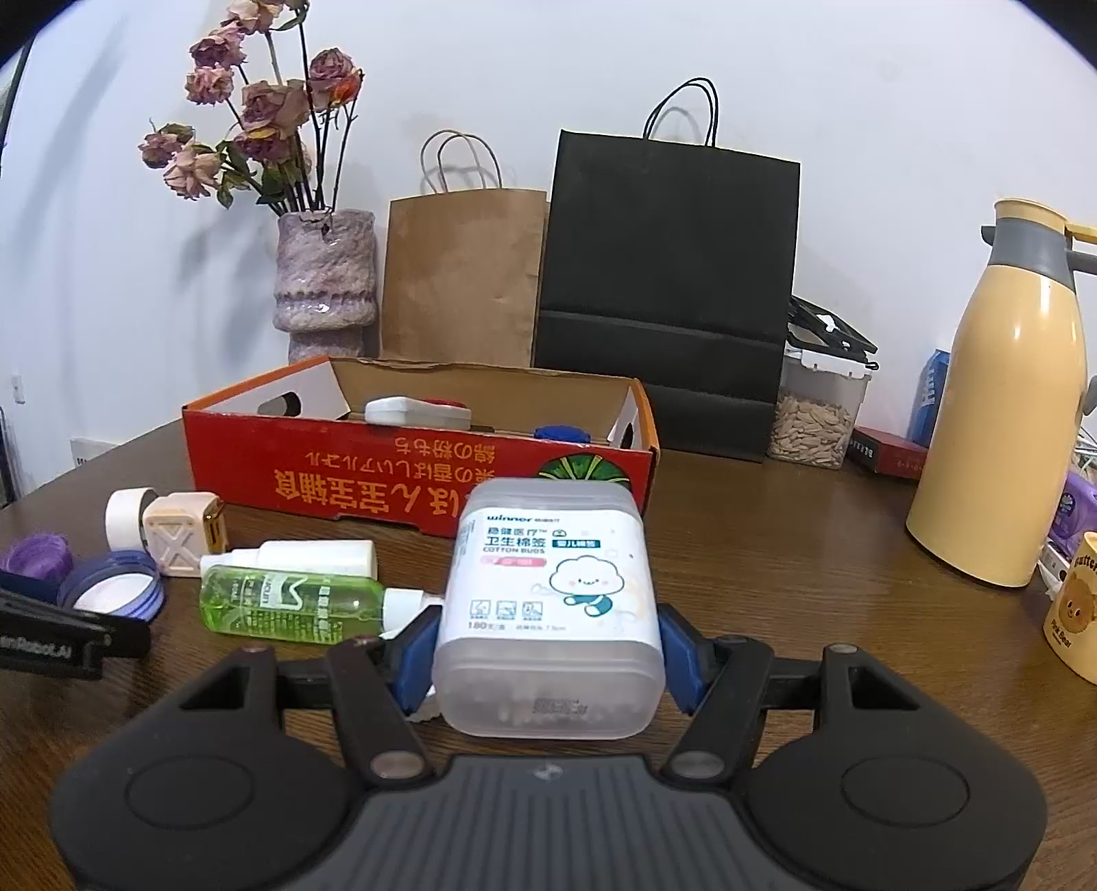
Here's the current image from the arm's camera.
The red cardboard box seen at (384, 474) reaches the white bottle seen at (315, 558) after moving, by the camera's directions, 1.5 cm left, 4.3 cm down and 6.7 cm back.
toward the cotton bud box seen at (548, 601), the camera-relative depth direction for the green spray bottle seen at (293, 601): closer
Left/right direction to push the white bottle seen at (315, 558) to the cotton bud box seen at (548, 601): right.
